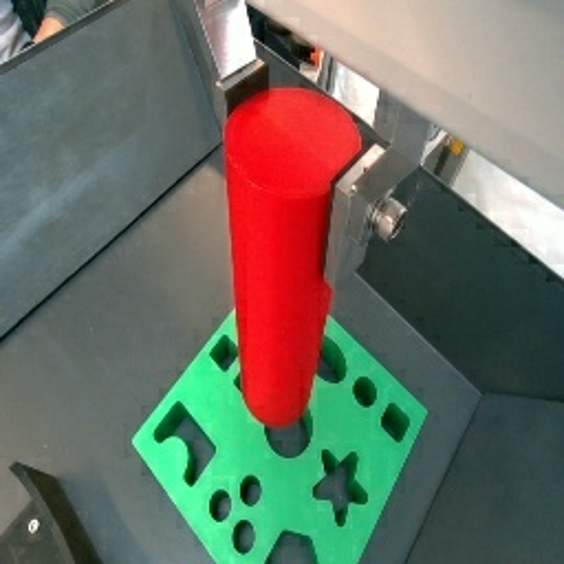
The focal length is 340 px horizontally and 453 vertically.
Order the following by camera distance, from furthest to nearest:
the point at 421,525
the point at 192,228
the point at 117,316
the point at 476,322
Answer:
1. the point at 192,228
2. the point at 117,316
3. the point at 476,322
4. the point at 421,525

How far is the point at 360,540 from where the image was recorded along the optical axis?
33.0 centimetres

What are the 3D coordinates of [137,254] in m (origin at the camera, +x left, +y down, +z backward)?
(0.206, -0.031, -0.512)

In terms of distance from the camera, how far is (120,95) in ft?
1.690

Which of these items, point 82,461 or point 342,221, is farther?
point 82,461

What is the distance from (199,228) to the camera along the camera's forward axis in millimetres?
533

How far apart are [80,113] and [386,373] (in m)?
0.493

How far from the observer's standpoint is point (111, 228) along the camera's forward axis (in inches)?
20.20

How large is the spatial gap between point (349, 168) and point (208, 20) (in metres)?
0.064

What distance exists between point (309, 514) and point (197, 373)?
0.539 feet

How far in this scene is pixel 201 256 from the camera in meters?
0.514

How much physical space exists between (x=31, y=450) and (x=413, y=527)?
17.51 inches

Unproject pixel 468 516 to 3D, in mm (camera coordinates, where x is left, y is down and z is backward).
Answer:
(-202, 185, -357)

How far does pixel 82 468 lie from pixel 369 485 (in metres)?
0.323

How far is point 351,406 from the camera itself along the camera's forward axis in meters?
0.382

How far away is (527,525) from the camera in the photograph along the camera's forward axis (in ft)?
1.057

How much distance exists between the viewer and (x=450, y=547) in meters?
0.347

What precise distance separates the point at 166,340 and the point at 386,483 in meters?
0.299

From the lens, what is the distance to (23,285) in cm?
45.8

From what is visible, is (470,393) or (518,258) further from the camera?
(470,393)

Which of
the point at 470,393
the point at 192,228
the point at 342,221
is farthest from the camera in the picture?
the point at 192,228

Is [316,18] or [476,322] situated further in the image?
[476,322]

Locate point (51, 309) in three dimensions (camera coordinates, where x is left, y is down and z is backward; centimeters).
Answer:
(31.1, 2.9, -47.3)
